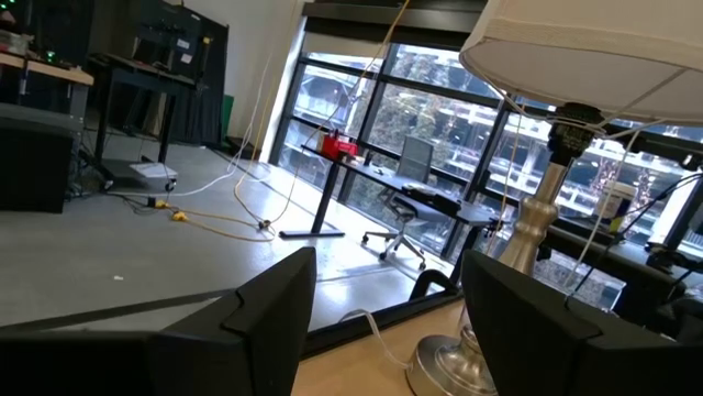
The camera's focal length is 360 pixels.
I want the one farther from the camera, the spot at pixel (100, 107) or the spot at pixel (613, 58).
the spot at pixel (100, 107)

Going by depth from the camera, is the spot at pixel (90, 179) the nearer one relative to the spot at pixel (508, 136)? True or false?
true

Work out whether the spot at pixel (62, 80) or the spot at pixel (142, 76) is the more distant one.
the spot at pixel (142, 76)

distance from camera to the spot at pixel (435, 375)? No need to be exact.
40cm

